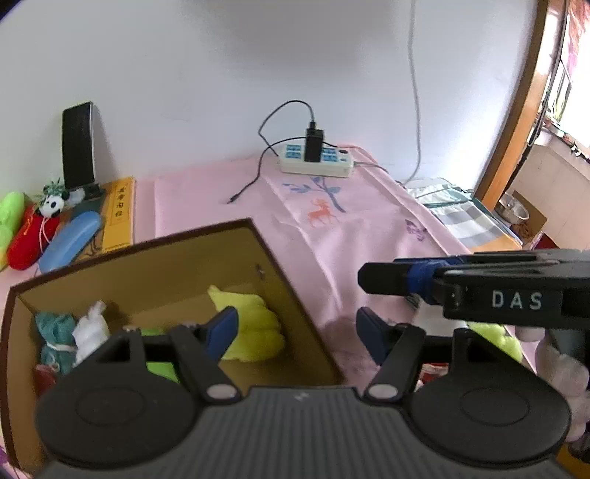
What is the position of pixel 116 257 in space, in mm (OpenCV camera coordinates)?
(-203, 13, 246)

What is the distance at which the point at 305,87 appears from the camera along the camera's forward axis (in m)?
0.563

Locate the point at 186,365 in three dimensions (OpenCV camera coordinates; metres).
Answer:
(-0.035, 0.036, 0.071)

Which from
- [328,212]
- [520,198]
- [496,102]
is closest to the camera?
[328,212]

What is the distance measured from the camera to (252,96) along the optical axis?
1.726 feet

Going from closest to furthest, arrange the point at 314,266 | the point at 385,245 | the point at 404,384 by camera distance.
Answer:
1. the point at 404,384
2. the point at 314,266
3. the point at 385,245

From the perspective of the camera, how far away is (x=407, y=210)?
543mm

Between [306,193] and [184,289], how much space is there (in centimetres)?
31.8

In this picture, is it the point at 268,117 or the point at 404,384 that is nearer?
the point at 404,384

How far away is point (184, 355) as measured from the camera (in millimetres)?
76

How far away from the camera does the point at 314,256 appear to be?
41.9 cm

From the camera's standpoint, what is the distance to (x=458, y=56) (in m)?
0.641

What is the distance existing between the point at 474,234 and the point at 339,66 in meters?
0.584

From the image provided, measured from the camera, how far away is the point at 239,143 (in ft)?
1.950

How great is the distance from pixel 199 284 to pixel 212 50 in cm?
43.9

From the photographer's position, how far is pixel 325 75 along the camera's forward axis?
1.832 ft

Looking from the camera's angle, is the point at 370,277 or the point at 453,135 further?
the point at 453,135

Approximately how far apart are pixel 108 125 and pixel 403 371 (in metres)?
0.608

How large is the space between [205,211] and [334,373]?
379 mm

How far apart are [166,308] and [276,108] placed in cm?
48.3

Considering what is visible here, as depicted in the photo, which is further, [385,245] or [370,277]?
[385,245]

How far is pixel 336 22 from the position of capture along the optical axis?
1.514ft

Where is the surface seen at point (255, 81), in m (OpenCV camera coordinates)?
(-0.103, -0.348, 0.503)
